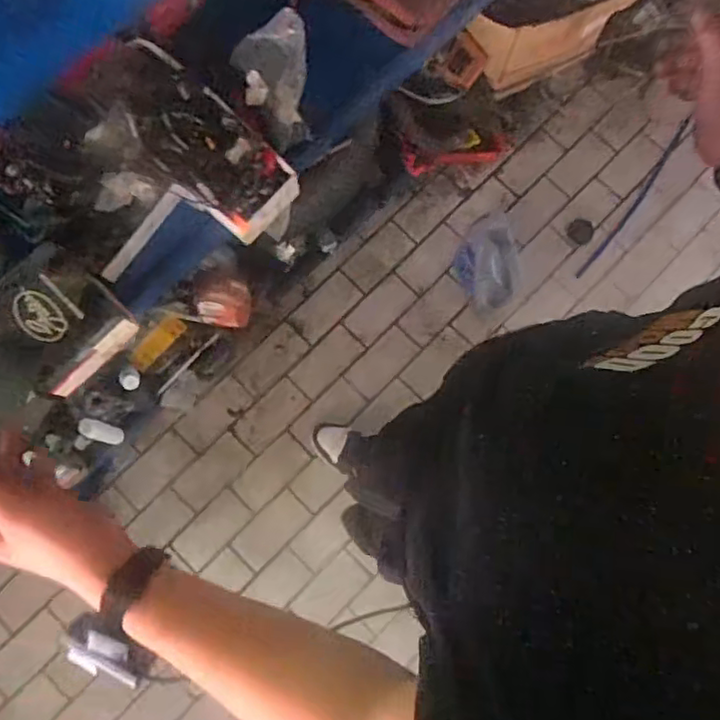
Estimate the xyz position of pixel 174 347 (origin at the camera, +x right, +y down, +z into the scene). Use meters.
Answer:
(-0.417, -0.028, 1.439)

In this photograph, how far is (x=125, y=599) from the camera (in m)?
0.469

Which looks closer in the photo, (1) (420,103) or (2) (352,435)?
(1) (420,103)

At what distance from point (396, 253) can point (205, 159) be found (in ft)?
2.953

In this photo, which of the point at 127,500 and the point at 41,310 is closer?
the point at 41,310

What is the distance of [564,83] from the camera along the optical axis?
1.859 metres

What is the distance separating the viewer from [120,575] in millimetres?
475

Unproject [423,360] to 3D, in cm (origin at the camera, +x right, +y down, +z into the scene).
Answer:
(17.1, 0.1, 172.5)

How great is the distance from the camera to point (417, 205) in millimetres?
1786

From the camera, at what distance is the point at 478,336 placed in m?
1.765

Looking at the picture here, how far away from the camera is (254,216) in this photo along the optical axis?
3.186 ft

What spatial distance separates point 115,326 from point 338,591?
95.9cm

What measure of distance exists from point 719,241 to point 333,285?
1104mm

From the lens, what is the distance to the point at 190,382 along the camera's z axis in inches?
58.03

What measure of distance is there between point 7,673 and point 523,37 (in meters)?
1.929

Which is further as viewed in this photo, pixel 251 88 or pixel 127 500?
pixel 127 500

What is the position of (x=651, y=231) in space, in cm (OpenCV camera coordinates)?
(83.0, -36.6, 182.0)

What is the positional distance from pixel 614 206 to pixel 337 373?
925 millimetres

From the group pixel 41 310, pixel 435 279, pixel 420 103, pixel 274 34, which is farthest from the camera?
pixel 435 279

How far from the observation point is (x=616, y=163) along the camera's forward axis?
1883 millimetres

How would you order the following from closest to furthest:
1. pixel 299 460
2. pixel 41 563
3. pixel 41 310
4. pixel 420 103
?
pixel 41 563
pixel 41 310
pixel 420 103
pixel 299 460

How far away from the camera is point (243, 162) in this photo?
963mm

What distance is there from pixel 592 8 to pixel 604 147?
1.549 feet
